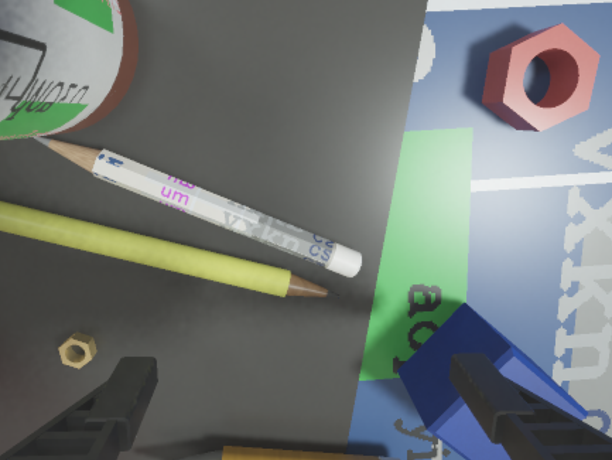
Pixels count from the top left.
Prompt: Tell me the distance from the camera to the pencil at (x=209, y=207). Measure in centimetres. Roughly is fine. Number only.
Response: 14

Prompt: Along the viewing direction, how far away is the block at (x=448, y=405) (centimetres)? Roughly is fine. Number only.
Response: 13

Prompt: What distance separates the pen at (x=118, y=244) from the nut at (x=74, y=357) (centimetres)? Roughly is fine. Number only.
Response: 5

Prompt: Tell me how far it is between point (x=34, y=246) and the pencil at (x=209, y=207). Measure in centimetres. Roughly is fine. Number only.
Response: 6

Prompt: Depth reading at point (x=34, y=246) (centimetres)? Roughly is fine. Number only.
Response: 14

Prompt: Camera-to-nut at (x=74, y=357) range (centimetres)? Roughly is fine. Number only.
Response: 15

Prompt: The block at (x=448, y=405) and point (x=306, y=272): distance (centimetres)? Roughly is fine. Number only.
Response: 6

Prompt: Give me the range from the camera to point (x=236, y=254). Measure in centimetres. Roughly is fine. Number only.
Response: 15

